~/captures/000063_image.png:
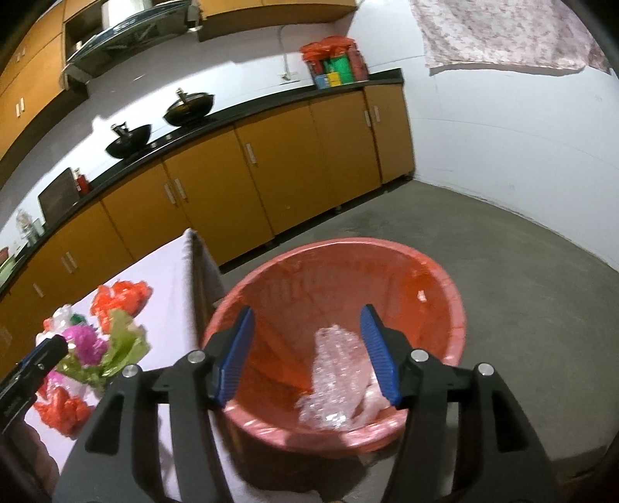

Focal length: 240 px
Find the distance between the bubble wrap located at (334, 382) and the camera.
288 millimeters or so.
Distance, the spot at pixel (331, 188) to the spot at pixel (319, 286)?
Close to 1081 millimeters.
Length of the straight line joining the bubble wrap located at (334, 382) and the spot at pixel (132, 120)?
I'd say 1800 millimeters.
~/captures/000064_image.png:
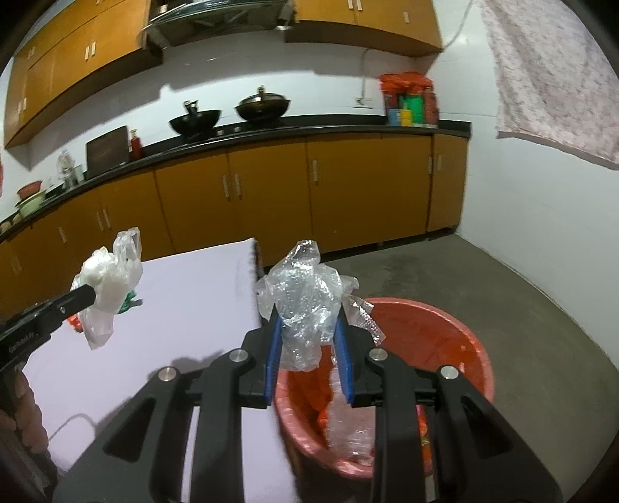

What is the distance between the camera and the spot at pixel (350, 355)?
About 79 millimeters.
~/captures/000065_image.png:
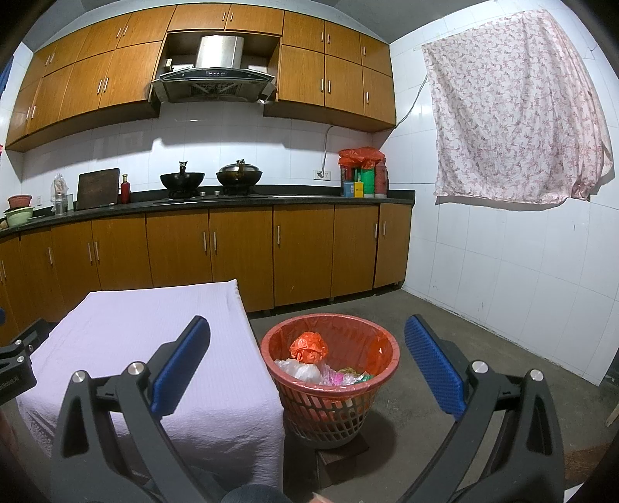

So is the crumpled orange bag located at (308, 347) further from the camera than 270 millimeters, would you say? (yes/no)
Yes.
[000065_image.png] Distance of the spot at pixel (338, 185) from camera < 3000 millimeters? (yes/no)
Yes.
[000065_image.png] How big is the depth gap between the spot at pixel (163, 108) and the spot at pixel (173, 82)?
299 millimeters, approximately.
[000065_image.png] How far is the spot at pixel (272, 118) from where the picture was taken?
It's 1765 millimeters away.
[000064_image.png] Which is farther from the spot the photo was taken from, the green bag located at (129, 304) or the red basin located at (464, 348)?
My answer is the green bag.
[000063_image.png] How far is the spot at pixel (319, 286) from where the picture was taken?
I'd say 369 millimeters.
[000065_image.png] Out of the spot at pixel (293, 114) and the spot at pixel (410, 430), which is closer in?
The spot at pixel (410, 430) is the nearer one.
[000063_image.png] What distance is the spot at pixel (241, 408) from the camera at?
166 millimeters, roughly.
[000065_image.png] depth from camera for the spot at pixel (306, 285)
Estimated at 1588 millimeters.
